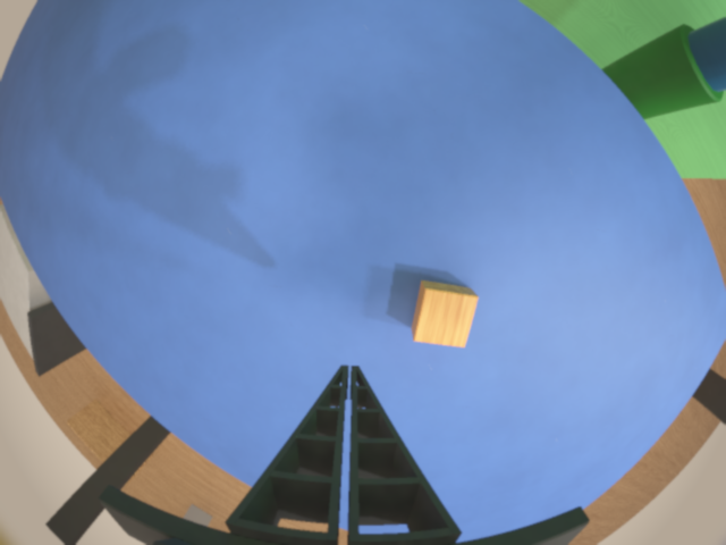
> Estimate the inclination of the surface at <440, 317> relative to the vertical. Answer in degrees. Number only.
90
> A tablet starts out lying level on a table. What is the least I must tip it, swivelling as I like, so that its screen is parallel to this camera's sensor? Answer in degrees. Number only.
14
